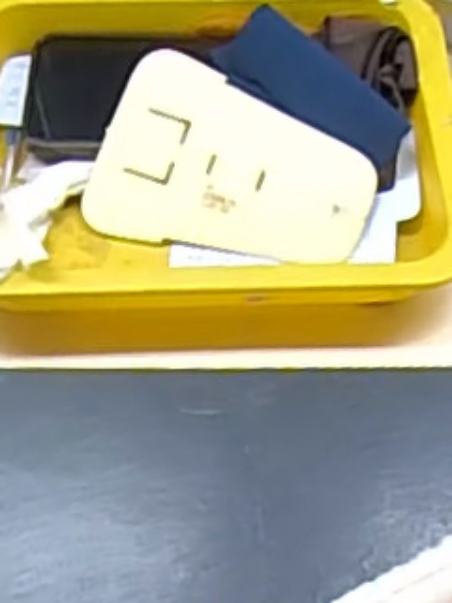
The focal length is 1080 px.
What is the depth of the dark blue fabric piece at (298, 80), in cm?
55.1
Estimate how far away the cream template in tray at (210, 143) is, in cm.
53.7
